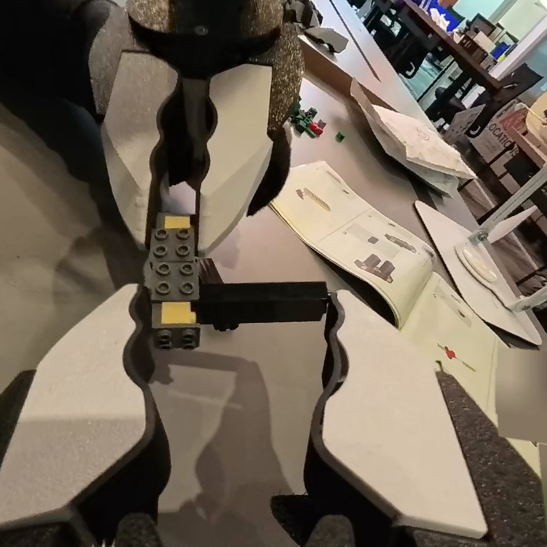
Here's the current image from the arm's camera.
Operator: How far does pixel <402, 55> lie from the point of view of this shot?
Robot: about 155.7 inches
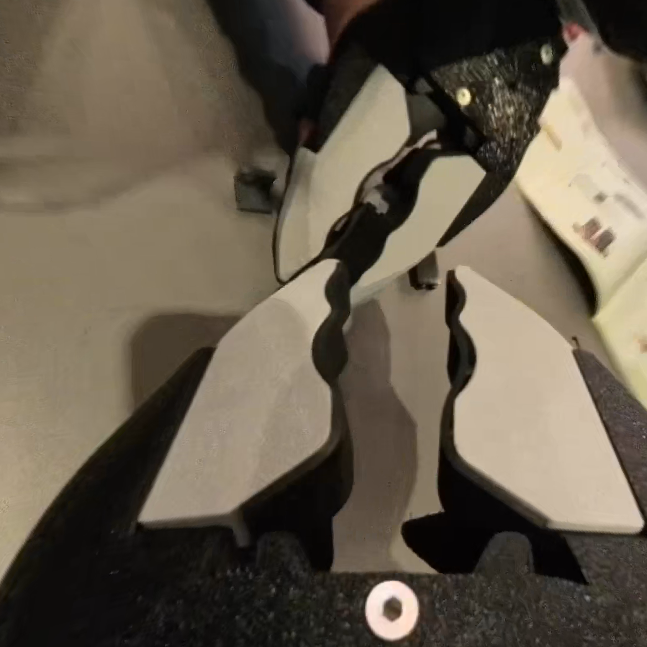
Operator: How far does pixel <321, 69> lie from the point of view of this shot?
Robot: about 7.0 inches
